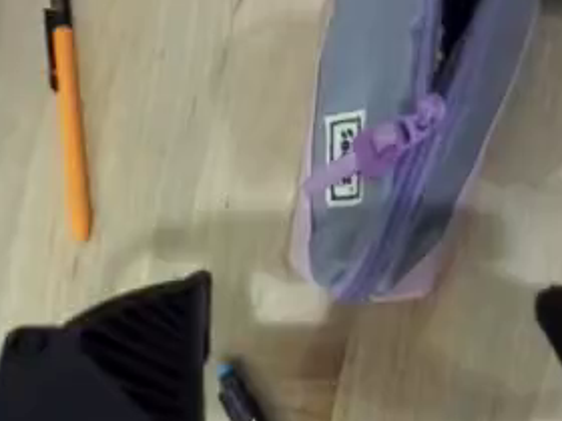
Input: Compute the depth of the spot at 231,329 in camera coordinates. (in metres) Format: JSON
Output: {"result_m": 0.366}
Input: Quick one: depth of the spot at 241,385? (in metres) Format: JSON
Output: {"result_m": 0.355}
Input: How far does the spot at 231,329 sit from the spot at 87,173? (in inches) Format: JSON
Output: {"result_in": 4.4}
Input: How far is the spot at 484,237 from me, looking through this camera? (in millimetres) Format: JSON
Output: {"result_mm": 363}
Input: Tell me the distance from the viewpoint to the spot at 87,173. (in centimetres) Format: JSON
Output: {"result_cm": 38.1}
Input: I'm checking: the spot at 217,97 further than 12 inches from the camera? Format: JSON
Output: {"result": true}
